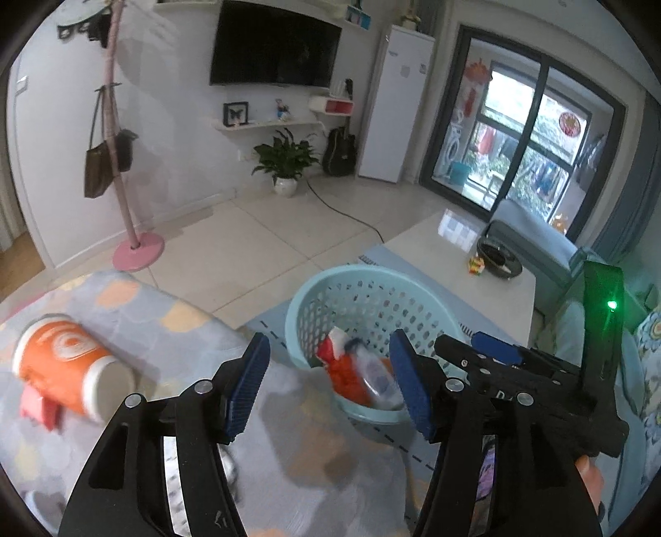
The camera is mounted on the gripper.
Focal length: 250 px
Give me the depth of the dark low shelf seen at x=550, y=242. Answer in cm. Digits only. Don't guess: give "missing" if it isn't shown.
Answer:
missing
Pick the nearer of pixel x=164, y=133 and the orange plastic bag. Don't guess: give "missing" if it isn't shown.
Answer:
orange plastic bag
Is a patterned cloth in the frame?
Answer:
Yes
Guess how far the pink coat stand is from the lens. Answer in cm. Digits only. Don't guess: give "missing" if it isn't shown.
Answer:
118.6
